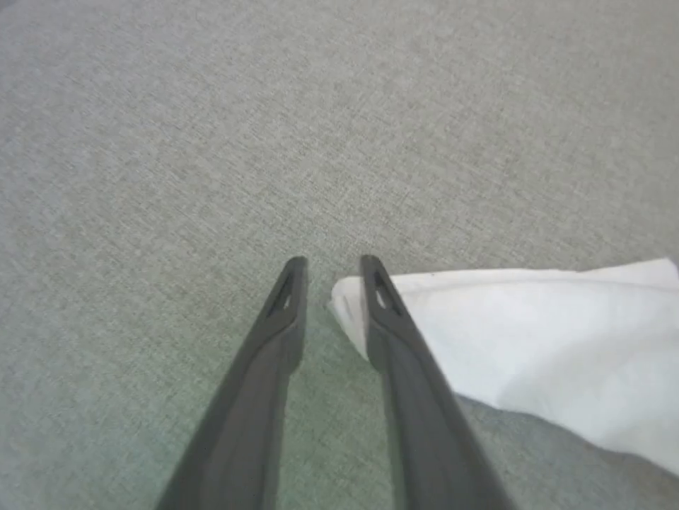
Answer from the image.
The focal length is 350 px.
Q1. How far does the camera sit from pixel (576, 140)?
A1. Approximately 15.0 centimetres.

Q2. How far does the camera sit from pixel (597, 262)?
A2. Approximately 13.1 centimetres.

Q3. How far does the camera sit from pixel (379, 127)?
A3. Approximately 14.3 centimetres.

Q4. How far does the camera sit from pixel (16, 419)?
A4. Approximately 10.2 centimetres.

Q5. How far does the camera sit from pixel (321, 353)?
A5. Approximately 11.5 centimetres.

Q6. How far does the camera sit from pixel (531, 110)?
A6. Approximately 15.3 centimetres.

